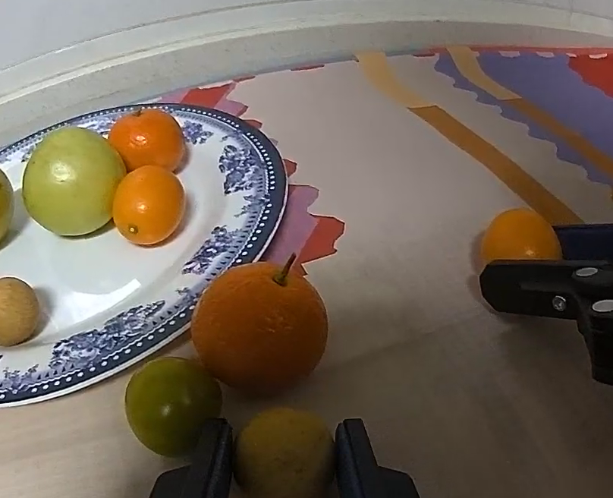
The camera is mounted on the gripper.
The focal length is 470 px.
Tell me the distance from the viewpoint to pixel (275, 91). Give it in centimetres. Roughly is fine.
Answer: 31cm
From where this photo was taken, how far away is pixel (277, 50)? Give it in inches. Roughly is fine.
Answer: 13in
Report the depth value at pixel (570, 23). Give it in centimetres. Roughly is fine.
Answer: 41cm
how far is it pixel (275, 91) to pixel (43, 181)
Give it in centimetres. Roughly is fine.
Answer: 18cm
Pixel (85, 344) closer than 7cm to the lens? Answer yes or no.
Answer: no
